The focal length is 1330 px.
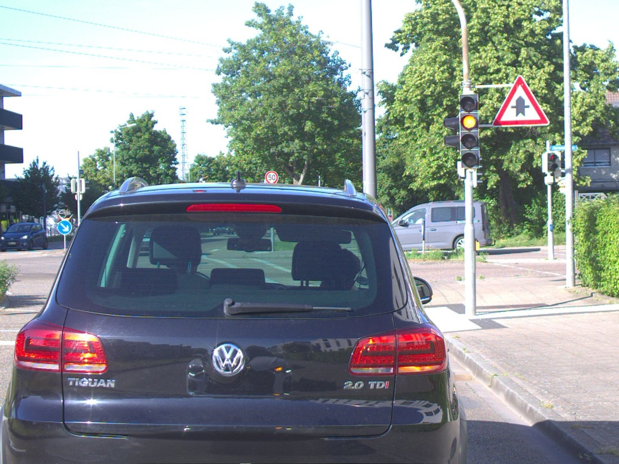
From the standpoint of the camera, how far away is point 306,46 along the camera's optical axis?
2658 inches

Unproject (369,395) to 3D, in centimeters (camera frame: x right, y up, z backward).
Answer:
(21, -58, -472)

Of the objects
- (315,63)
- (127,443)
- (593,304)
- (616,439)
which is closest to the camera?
(127,443)

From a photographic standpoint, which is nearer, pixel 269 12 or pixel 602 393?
pixel 602 393

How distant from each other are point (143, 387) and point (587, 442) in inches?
182

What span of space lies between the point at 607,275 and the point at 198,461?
18.0 metres

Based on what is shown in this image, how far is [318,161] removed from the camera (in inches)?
2713

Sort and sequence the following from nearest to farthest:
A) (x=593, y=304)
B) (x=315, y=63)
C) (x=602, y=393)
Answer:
(x=602, y=393)
(x=593, y=304)
(x=315, y=63)

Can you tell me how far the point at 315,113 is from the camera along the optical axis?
2662 inches

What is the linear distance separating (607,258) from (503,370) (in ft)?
31.9

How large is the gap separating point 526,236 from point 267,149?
2546 cm

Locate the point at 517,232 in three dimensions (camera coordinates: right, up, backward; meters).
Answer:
(8.12, -0.03, -51.74)

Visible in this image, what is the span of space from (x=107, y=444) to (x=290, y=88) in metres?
62.3

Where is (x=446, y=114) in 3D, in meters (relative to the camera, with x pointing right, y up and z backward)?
(5.07, 4.33, -49.16)

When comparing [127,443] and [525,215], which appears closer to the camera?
[127,443]

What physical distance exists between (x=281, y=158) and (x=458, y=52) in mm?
19291

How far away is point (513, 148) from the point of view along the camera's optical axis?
50.0m

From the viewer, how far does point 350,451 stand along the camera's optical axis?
462cm

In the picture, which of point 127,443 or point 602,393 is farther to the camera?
point 602,393

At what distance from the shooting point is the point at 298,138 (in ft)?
227

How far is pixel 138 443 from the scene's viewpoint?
4.58 meters

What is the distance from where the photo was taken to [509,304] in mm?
21774

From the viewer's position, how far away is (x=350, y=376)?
4.67m
